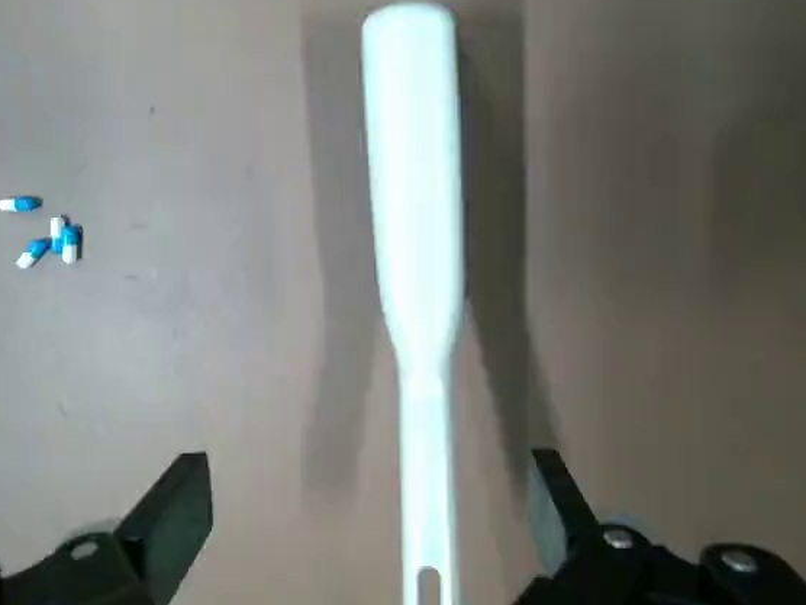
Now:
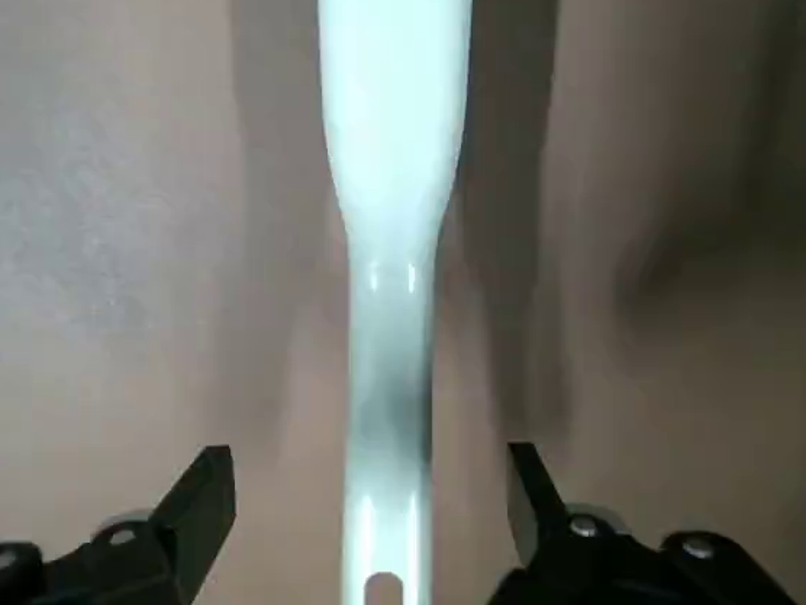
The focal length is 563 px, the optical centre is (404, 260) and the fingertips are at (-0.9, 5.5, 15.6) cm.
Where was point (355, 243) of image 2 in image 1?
[401, 366]
